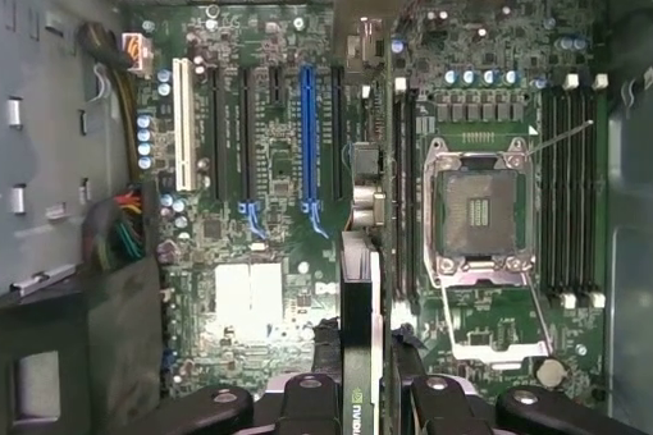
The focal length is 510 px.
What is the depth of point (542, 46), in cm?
34.3
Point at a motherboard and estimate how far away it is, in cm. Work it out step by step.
Pixel: (479, 104)
Endpoints: (158, 188), (604, 188)
Span in the image = 604 - 158 = 446 px
Actual span ≈ 30.7 cm
Distance = focal length * actual span / span in the image = 510 * 30.7 / 446 = 35.1 cm
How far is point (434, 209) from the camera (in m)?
0.344
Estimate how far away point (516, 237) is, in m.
0.348
